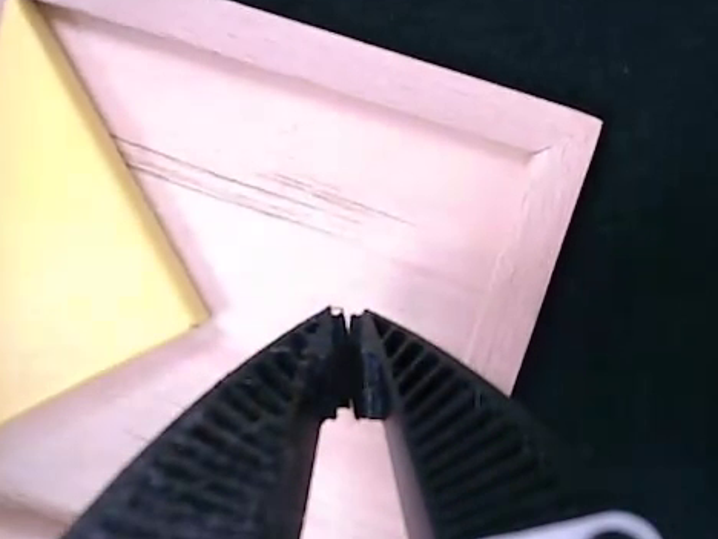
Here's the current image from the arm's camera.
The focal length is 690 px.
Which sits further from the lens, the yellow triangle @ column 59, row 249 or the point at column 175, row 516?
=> the yellow triangle @ column 59, row 249
